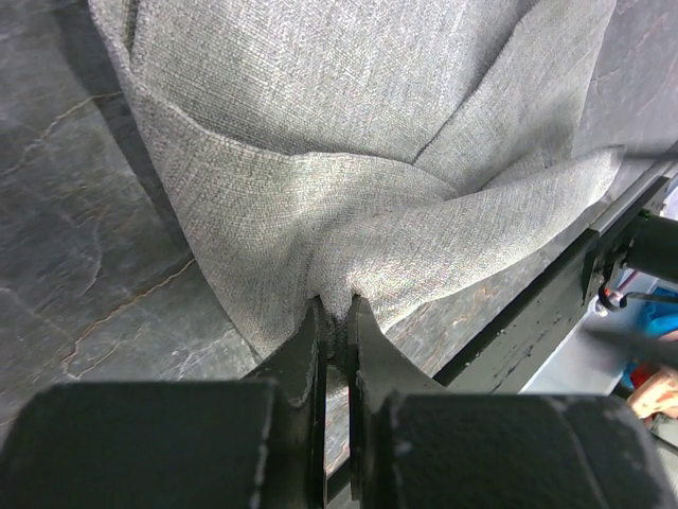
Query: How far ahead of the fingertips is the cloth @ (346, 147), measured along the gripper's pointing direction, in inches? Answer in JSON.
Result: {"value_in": 2}
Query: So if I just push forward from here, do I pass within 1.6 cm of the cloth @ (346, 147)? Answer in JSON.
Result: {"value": false}
